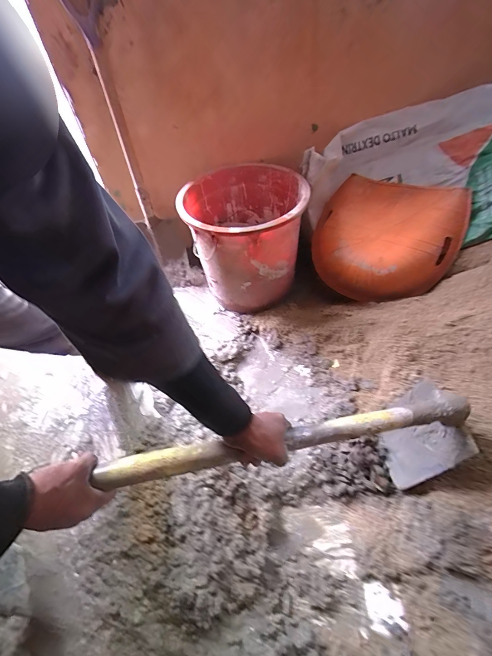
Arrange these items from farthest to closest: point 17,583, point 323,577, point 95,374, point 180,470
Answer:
point 95,374 > point 323,577 > point 17,583 > point 180,470

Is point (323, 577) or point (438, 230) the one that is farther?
point (438, 230)

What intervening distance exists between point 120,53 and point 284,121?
50.9 cm

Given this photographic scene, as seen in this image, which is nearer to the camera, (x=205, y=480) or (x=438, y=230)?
(x=205, y=480)

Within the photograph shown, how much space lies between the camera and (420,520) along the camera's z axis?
0.679 m

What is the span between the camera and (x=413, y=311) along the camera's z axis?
34.24 inches

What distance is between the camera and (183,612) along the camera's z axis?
58.7 cm

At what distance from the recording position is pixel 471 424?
2.277ft

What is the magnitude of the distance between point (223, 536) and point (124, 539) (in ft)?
0.721

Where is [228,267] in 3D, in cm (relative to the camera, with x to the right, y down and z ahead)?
(-5.5, -19.1, 99.2)

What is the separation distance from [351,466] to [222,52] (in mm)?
1200

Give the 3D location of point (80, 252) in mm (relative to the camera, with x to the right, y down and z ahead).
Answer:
(-120, -55, 228)

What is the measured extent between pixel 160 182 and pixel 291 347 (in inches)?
29.13

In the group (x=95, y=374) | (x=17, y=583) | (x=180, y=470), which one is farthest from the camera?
(x=95, y=374)

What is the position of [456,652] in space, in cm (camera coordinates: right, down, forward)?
(38.3, 59.0, 57.2)

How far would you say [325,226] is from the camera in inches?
40.92

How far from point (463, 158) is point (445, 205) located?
14.0 centimetres

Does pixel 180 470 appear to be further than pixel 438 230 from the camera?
No

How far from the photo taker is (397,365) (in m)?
0.840

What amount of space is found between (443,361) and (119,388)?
95.0 cm

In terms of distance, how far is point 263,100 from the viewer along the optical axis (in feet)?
3.236

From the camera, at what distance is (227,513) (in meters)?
0.726

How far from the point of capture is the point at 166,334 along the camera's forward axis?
33.6 centimetres
